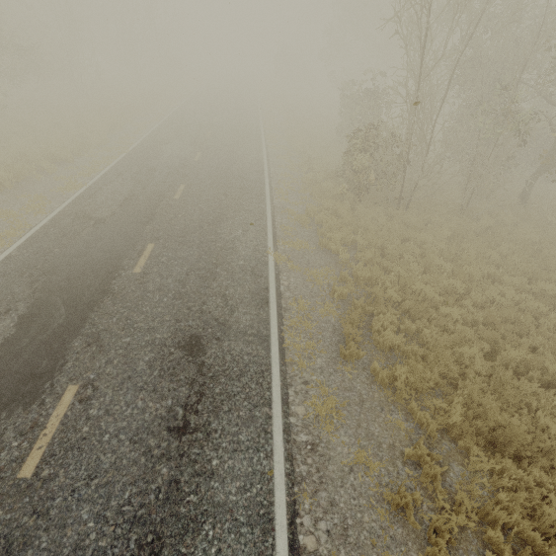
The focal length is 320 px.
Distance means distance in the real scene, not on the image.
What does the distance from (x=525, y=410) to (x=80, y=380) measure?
28.5 ft

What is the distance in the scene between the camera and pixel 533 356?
7.41m

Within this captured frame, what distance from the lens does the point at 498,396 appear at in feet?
21.1

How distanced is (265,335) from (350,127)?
58.6 feet

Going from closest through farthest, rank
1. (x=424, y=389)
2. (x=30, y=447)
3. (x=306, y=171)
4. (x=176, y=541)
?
(x=176, y=541) < (x=30, y=447) < (x=424, y=389) < (x=306, y=171)

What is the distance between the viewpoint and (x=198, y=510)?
4.45 metres

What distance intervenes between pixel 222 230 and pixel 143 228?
251 centimetres

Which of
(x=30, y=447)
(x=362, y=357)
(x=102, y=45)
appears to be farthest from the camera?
(x=102, y=45)

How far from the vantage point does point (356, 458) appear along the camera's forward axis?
212 inches

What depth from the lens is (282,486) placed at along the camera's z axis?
4824mm

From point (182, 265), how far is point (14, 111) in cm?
2066

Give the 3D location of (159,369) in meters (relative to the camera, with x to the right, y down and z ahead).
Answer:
(-2.28, 1.78, 6.22)

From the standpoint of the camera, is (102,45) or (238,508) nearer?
(238,508)

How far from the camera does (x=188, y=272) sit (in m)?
8.84

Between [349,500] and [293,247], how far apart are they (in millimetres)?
7506

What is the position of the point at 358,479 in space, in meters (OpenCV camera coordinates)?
(1.34, 3.32, 5.12)

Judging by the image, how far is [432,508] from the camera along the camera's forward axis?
4.85 metres

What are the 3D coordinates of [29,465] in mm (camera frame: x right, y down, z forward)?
(-3590, 2719, 4718)

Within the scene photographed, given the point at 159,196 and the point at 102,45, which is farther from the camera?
the point at 102,45

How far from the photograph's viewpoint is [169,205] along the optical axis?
1202cm

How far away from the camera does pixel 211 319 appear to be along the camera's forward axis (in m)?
7.48

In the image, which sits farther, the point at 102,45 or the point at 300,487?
the point at 102,45
